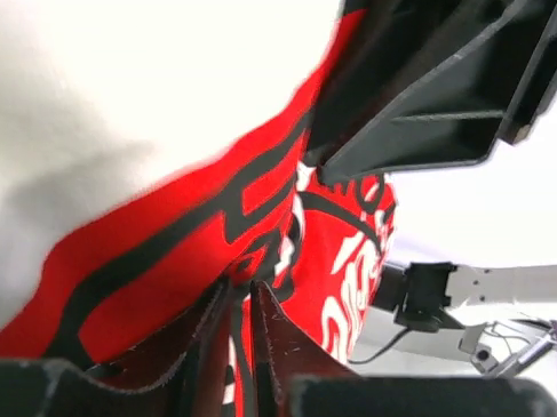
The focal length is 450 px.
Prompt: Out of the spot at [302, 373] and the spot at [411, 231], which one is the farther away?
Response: the spot at [411, 231]

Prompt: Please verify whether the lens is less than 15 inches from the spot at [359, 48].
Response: yep

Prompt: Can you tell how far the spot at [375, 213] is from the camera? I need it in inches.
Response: 9.3 inches

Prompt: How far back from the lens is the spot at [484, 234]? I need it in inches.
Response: 35.1 inches

